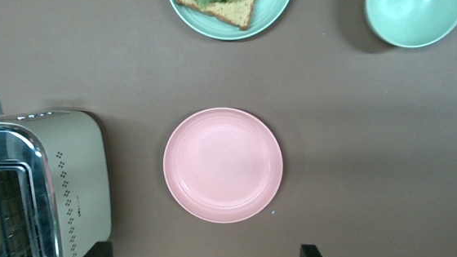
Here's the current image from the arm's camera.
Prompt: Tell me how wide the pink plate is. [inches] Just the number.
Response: 7.9

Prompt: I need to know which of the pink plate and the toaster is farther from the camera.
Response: pink plate

